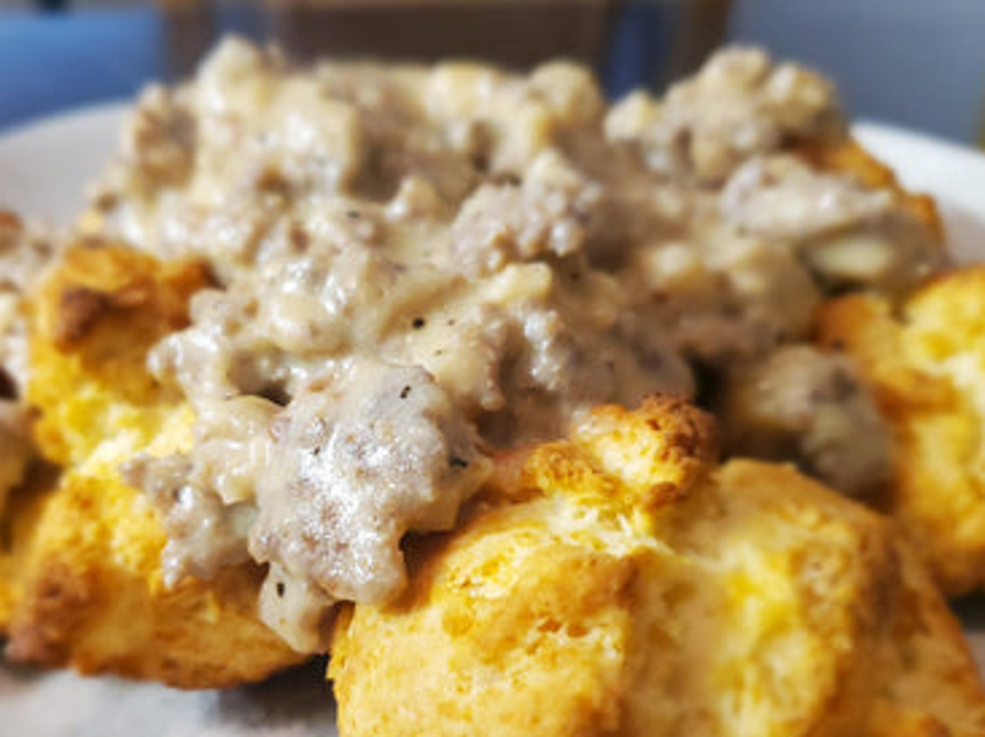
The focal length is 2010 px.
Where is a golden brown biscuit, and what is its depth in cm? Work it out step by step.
Location: (652, 676)
Endpoints: (340, 697), (964, 649)
Apparent size = sqrt((964 - 340)**2 + (697 - 649)**2) = 626 px
Real size ~ 7.5 cm
Depth = focal length * real size / apparent size = 2010 * 7.5 / 626 = 24.1 cm
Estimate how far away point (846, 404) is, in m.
0.292
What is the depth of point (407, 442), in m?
0.248
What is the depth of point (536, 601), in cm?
23.8
